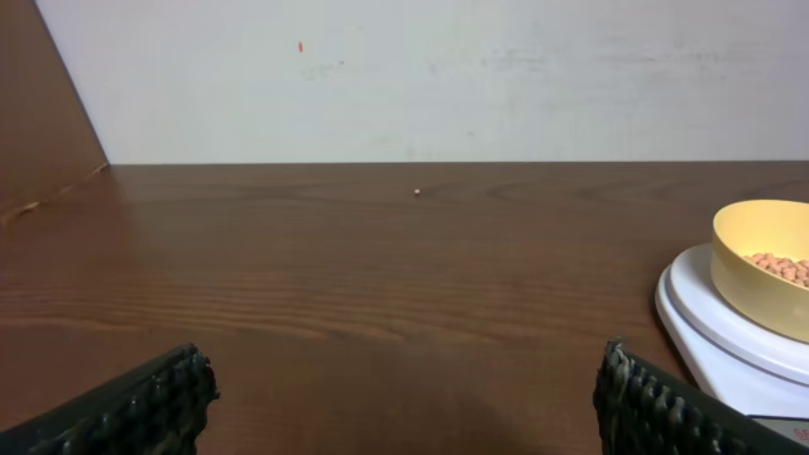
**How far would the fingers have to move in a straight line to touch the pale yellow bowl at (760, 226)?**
34.6 centimetres

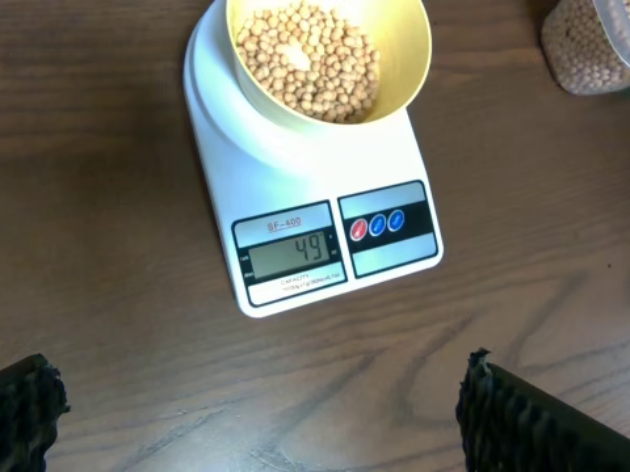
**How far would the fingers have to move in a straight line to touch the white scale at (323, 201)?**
19.5 centimetres

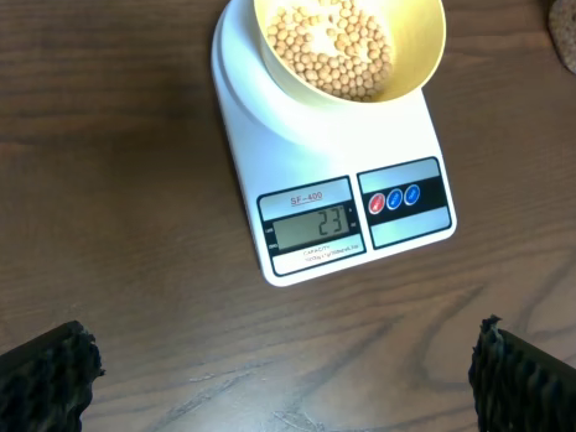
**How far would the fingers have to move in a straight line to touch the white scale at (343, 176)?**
19.6 centimetres

